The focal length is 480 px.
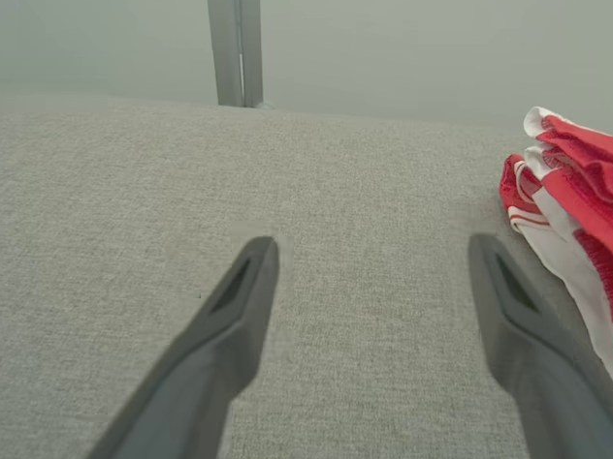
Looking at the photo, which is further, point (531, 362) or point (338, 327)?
point (338, 327)

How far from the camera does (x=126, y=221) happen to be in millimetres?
295

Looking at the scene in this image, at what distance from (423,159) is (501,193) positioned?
81 millimetres

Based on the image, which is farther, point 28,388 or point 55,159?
point 55,159

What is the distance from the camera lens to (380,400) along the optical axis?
0.666ft

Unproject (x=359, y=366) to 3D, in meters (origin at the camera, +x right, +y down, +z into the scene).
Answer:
(0.024, 0.062, 0.216)

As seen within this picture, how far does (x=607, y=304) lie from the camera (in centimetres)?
21.7

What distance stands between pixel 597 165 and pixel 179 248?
0.218m

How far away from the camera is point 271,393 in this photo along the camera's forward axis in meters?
0.206

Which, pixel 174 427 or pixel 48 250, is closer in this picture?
pixel 174 427

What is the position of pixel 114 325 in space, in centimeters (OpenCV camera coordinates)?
(-8.8, 4.5, 23.3)

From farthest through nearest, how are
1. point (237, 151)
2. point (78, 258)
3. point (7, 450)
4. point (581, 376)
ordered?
point (237, 151), point (78, 258), point (7, 450), point (581, 376)

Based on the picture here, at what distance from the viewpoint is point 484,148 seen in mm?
397

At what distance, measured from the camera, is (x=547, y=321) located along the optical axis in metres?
0.079

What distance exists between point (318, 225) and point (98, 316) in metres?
0.128

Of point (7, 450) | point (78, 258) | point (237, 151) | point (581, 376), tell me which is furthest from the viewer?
point (237, 151)

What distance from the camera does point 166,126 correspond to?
408mm

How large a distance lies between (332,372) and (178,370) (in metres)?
0.146

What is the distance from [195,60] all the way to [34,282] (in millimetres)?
387

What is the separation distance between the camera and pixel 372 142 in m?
0.398

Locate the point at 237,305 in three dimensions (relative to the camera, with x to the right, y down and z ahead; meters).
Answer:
(-0.013, 0.014, 0.091)

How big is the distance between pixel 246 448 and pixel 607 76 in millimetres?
694

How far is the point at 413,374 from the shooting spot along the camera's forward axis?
21.3cm
